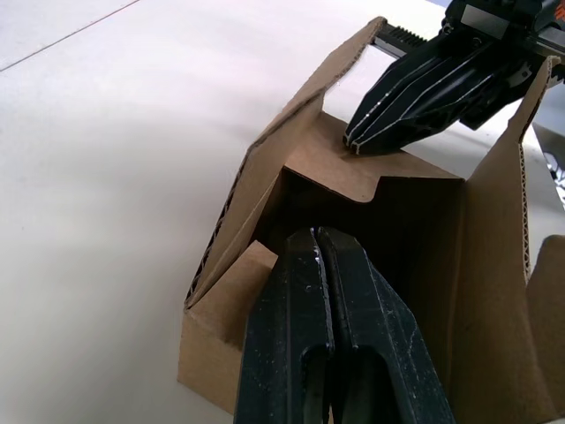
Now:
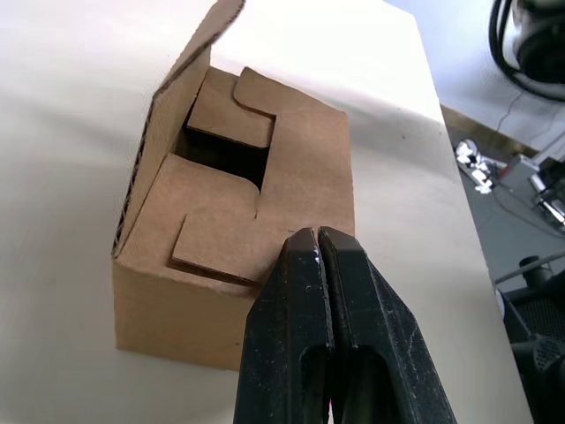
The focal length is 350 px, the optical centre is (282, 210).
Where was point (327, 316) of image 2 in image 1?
on the gripper
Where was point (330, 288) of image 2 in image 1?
on the gripper
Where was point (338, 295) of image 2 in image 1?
on the gripper
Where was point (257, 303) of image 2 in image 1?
on the gripper
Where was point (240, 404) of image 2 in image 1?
on the gripper
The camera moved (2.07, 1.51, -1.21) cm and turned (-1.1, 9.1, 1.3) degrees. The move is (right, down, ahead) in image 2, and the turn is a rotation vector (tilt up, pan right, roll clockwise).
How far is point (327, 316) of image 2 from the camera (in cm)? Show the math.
Same point in image 1: it moves with the camera, so can't triangulate
Depth ≈ 6.3 cm
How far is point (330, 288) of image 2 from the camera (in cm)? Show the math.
Same point in image 1: it moves with the camera, so can't triangulate
Depth ≈ 6.9 cm
